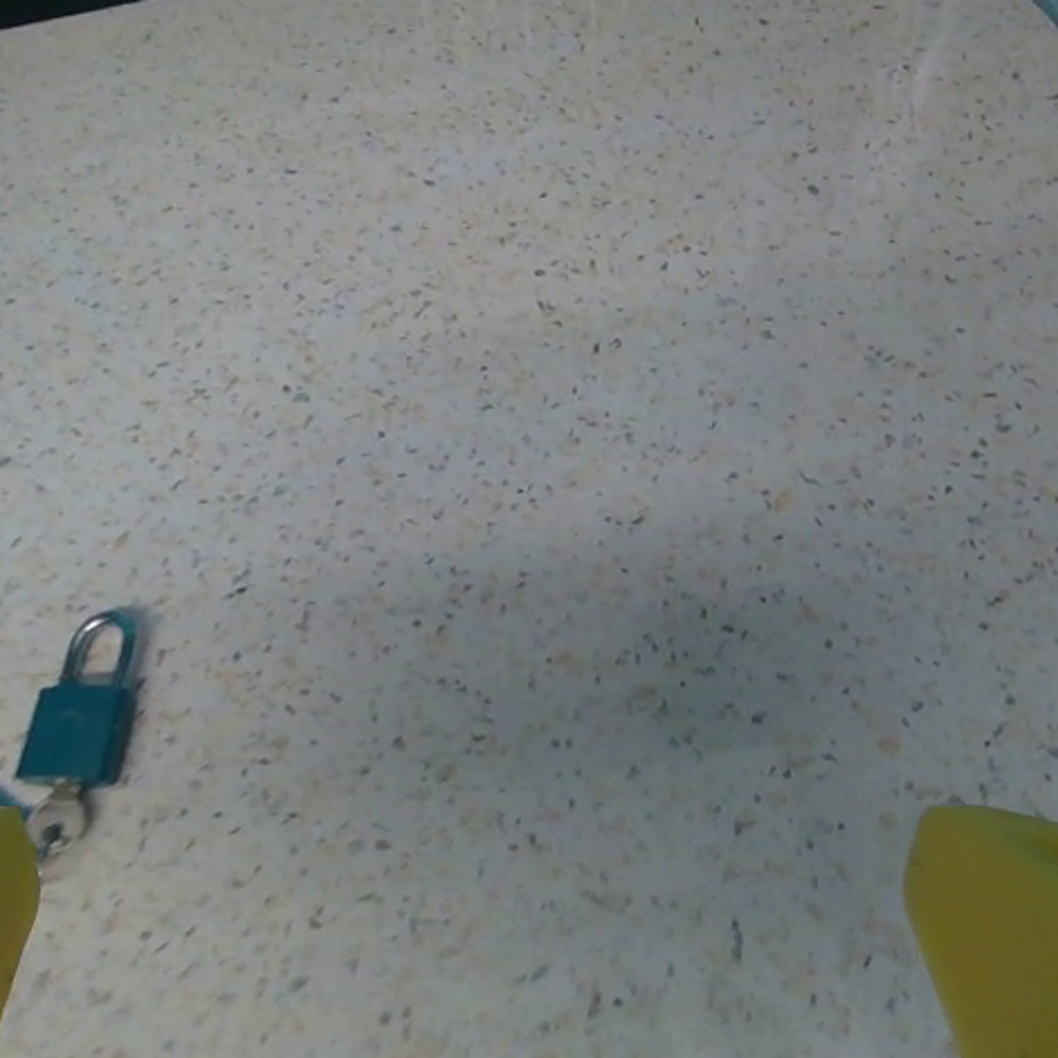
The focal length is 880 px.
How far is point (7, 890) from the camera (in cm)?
9.1
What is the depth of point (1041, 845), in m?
0.08
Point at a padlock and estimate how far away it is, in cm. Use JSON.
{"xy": [81, 726], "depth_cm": 22.3}
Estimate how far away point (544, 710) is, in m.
0.22
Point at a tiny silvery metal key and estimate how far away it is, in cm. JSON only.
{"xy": [50, 827], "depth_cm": 21.8}
